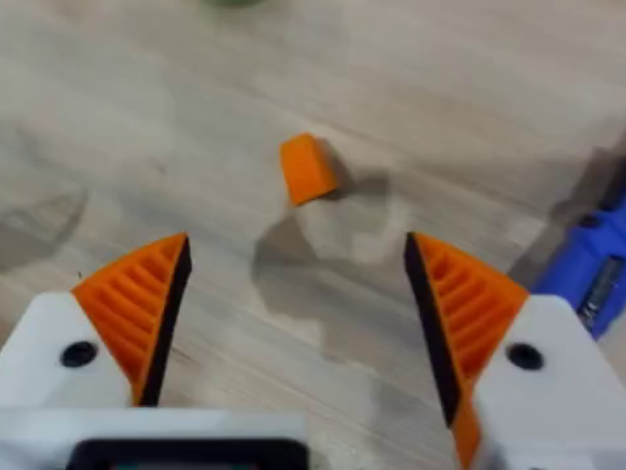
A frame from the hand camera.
Where in the image do you see the small orange plastic wedge, and how far from the camera (in centimeters)?
Answer:
(308, 169), 29.7 centimetres
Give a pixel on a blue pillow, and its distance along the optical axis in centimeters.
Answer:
blue pillow not found
Depth reading at point (37, 77)? Measure in centimeters. Leave out the unit.
Answer:
36.8
distance camera point (243, 38)
Measure in centimeters. Leave out the unit.
Answer:
34.8
